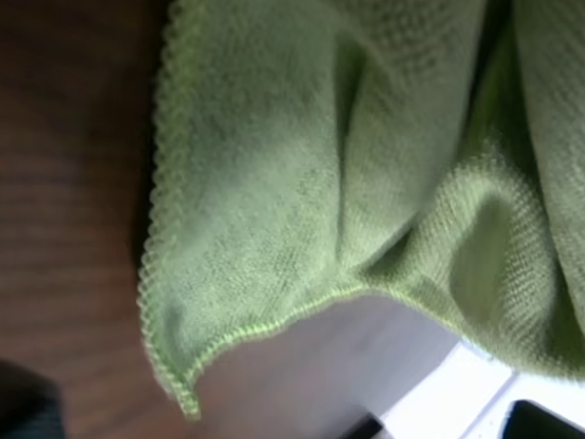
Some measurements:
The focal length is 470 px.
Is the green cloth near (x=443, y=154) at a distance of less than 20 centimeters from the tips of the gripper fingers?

yes

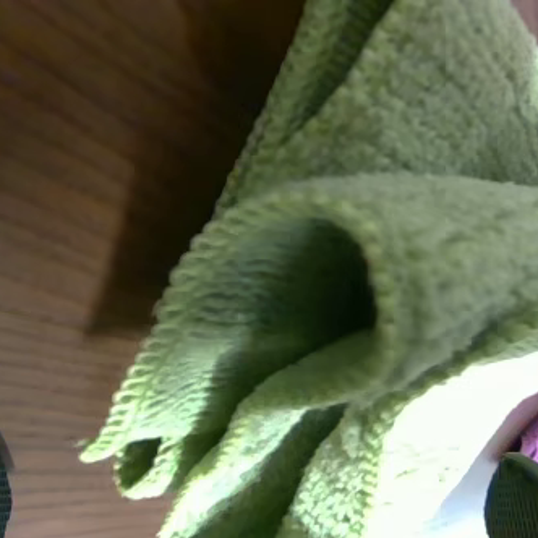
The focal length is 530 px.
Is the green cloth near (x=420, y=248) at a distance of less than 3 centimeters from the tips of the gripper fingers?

no

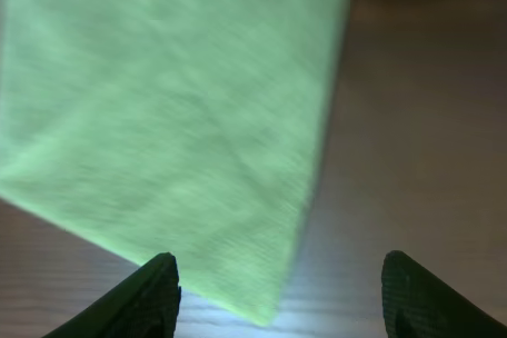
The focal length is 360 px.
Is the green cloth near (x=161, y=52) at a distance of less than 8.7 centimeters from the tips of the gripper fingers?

no

